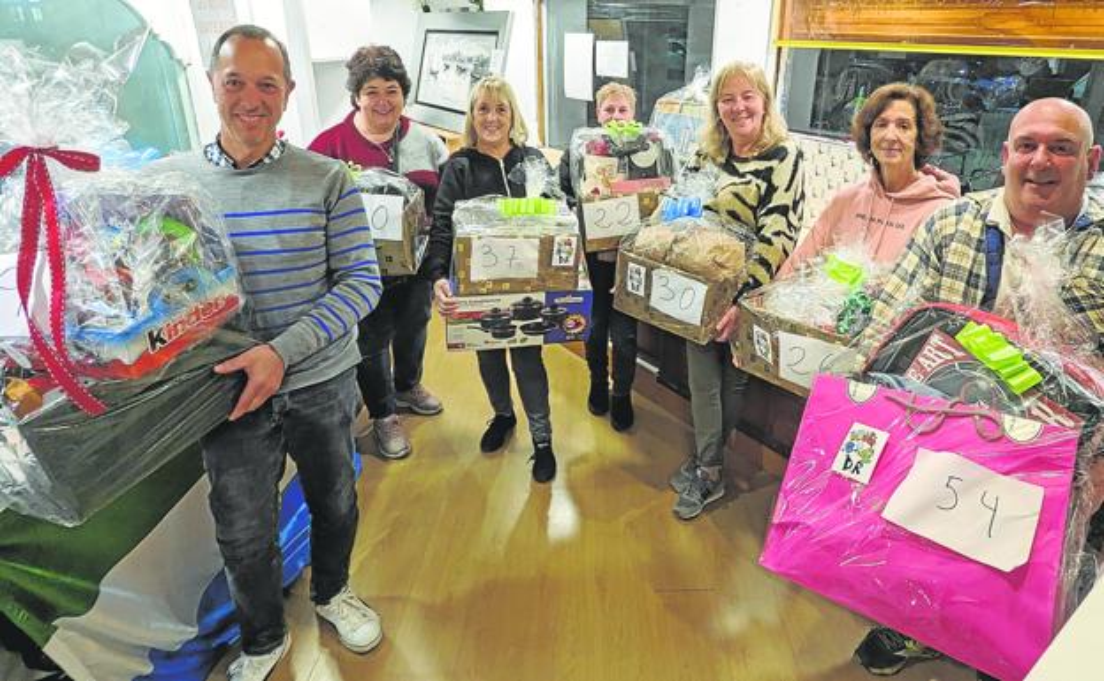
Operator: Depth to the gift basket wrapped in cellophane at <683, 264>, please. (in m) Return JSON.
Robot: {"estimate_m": 2.18}
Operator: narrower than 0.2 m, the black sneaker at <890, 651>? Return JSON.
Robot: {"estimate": true}
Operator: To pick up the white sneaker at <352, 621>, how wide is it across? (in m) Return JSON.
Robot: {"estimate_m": 0.11}
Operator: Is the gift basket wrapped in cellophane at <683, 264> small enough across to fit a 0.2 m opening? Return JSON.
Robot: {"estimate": false}
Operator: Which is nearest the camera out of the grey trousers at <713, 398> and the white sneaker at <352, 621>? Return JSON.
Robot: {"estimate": "white sneaker"}
